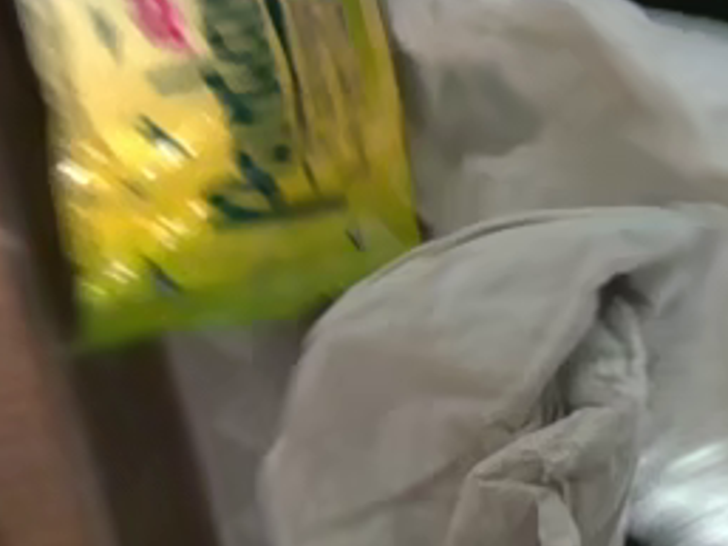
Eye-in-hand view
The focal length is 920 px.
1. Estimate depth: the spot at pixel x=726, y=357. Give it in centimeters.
That's 11.7 cm.
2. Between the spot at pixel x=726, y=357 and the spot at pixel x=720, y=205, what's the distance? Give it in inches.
My estimate is 0.9 in.
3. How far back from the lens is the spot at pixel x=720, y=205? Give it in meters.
Maybe 0.108 m.
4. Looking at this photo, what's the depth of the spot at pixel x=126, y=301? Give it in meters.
It's about 0.155 m away.
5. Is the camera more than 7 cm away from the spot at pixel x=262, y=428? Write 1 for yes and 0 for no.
1
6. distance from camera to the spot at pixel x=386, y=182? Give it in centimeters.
Its depth is about 14.6 cm.
